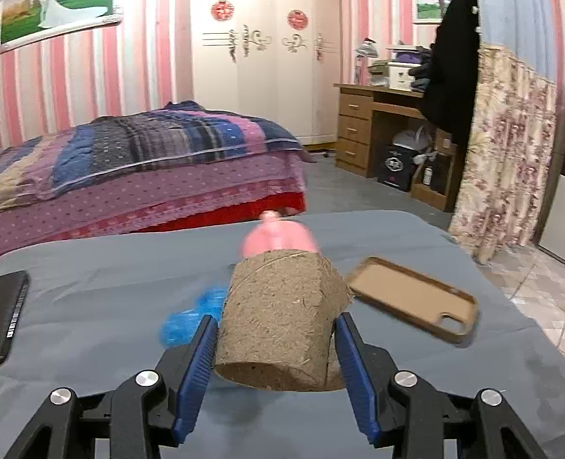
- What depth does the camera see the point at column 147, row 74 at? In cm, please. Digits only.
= 241.1
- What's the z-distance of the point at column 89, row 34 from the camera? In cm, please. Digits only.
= 190.6
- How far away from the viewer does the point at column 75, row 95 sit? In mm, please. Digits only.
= 2102
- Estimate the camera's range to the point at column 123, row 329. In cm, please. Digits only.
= 24.8
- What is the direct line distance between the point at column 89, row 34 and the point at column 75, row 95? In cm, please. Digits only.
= 61.0
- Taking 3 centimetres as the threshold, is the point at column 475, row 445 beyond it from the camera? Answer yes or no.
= yes
